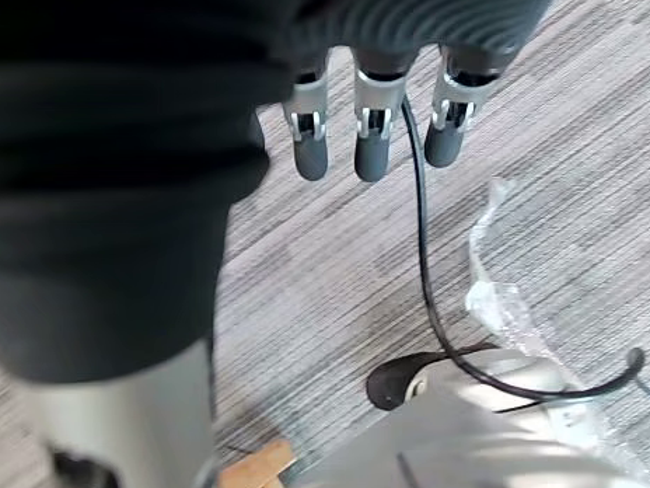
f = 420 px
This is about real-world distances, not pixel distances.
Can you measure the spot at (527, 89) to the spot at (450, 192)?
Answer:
18.8cm
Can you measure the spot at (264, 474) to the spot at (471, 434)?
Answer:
31.9cm
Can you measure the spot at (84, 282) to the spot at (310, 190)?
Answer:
57.2cm
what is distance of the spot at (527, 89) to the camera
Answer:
61.4cm
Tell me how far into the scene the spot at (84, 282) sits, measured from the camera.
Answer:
6.3cm
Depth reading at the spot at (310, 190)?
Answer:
62.8cm
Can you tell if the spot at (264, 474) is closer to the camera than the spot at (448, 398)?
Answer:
No
